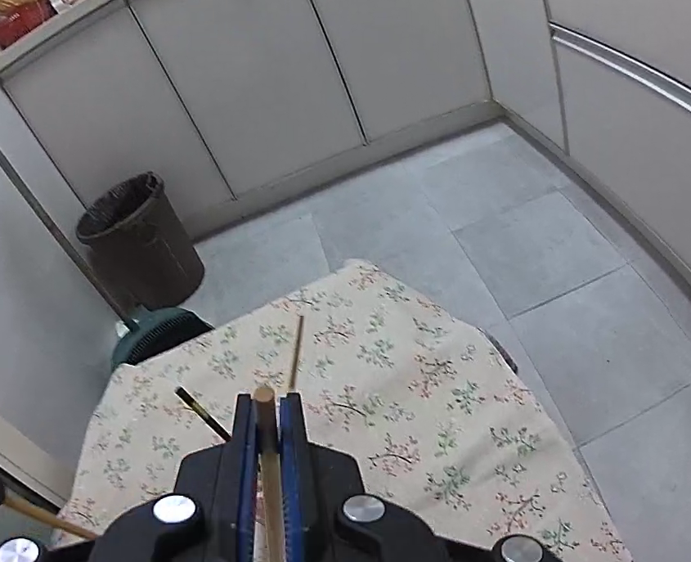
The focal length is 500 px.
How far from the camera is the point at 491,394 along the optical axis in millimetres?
541

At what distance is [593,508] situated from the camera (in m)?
0.412

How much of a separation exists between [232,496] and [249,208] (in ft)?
4.616

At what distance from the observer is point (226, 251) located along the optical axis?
1.393m

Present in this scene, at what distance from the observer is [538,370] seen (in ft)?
2.754

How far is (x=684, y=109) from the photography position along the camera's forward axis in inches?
24.17

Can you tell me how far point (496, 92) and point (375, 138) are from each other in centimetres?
38.3

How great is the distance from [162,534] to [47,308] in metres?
1.097

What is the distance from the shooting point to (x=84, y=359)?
3.433 ft

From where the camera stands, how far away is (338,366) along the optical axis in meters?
0.628

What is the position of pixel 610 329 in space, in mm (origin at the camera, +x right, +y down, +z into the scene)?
(496, 86, 843)

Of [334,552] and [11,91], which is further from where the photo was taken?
[11,91]

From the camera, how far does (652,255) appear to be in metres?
0.922

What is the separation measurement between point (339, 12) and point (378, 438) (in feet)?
3.400

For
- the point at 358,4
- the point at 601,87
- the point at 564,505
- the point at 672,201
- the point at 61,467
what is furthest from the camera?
the point at 358,4

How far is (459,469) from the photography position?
0.483 metres

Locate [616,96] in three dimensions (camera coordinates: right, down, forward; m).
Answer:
(0.510, -0.331, 0.787)

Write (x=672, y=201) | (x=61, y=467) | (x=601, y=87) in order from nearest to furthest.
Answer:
(x=61, y=467), (x=672, y=201), (x=601, y=87)

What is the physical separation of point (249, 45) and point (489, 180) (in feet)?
2.294

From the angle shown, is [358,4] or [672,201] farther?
[358,4]

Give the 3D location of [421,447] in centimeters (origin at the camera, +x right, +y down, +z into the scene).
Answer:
(8.6, 17.9, 52.3)

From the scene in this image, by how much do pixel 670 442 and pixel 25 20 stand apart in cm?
170.7

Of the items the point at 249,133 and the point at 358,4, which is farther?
the point at 249,133
